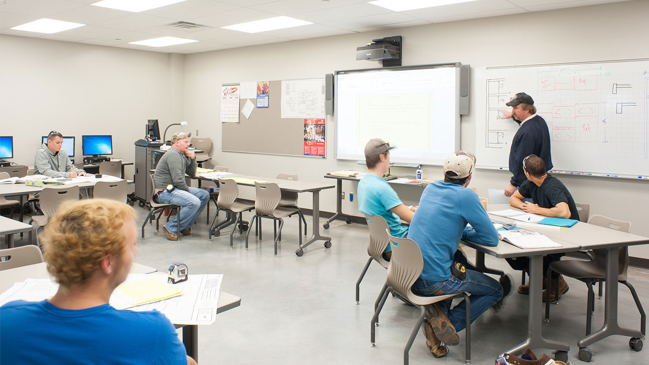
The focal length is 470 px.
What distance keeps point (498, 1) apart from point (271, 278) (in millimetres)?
3636

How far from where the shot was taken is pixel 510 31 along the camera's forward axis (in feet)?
17.9

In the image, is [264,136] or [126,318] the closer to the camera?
[126,318]

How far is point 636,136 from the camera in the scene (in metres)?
4.77

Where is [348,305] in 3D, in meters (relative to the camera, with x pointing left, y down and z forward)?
(-0.19, 1.00, 3.80)

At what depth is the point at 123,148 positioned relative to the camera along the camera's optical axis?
872 centimetres

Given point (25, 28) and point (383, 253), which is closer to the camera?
point (383, 253)

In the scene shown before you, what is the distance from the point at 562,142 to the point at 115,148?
734 centimetres

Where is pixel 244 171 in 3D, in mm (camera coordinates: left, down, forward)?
(1450, -196, 8453)

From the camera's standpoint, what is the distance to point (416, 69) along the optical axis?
6.17 meters

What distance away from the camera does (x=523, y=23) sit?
536 cm

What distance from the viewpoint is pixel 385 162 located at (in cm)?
353

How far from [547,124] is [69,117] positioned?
288 inches

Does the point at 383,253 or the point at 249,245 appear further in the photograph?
the point at 249,245

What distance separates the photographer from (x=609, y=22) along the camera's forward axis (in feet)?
15.9

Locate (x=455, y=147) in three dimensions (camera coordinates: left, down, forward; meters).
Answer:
(-1.66, -0.44, 5.92)

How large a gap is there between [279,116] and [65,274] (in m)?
6.79

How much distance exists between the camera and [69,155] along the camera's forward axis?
24.6 ft

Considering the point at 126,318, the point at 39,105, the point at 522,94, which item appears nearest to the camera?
the point at 126,318

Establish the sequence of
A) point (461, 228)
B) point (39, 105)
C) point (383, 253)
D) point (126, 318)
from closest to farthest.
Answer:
point (126, 318)
point (461, 228)
point (383, 253)
point (39, 105)

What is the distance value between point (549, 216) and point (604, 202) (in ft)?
6.13

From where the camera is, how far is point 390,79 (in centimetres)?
643

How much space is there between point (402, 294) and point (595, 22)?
3.96 meters
